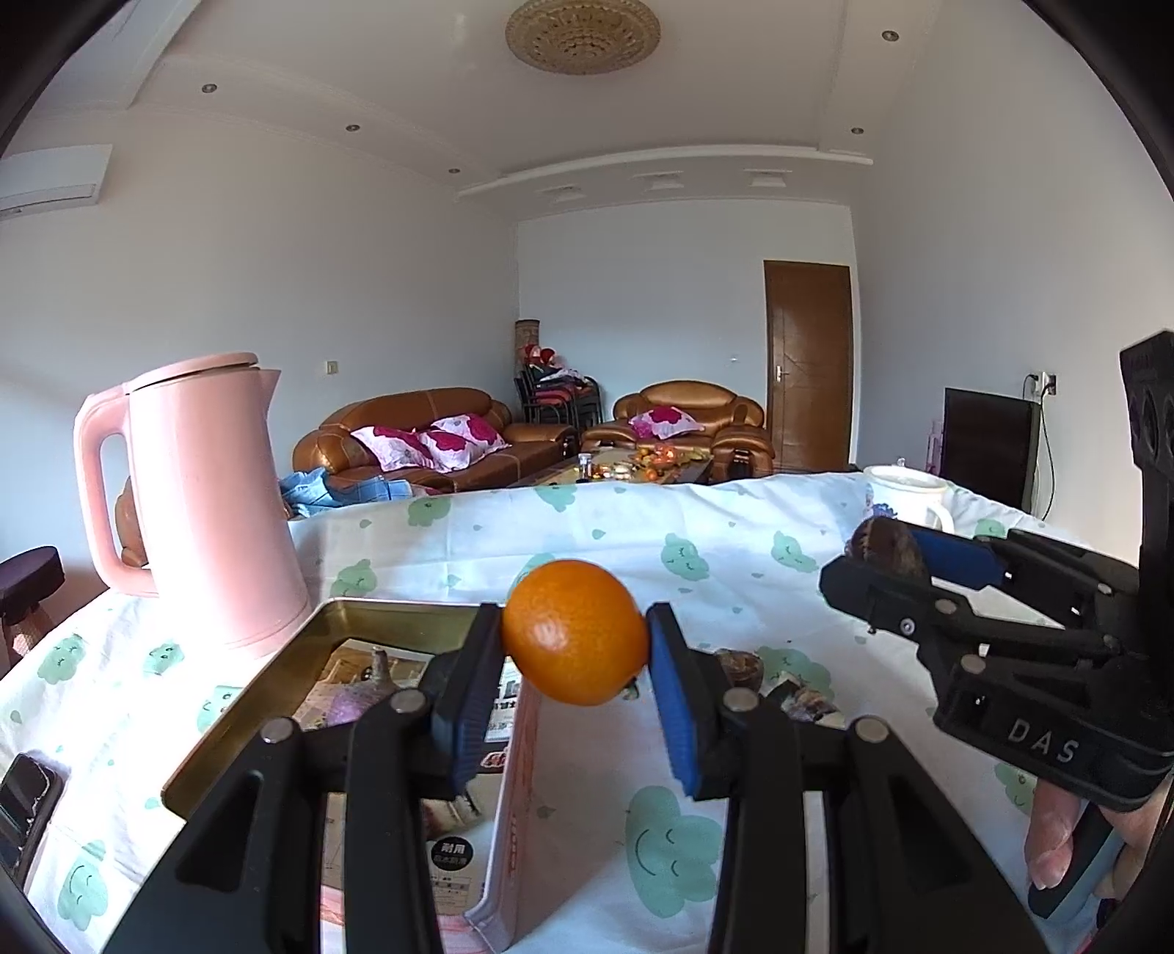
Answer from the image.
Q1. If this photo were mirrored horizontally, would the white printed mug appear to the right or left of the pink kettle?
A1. left

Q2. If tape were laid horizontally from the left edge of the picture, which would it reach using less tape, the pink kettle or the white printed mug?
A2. the pink kettle

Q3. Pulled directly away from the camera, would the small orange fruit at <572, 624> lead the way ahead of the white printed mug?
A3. no

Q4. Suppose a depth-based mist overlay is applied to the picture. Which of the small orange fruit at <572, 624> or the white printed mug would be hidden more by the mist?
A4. the white printed mug

